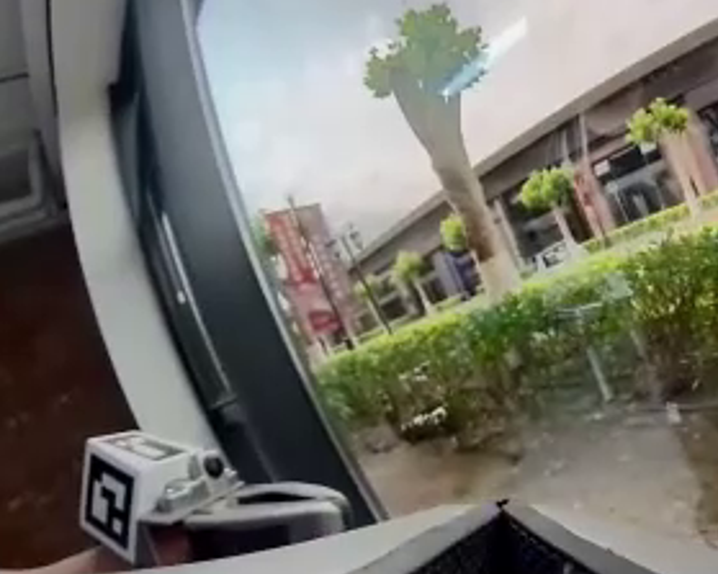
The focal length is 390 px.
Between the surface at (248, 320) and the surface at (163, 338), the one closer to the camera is the surface at (248, 320).
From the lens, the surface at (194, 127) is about seventy-six centimetres away.
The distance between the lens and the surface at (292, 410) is seventy-one centimetres.
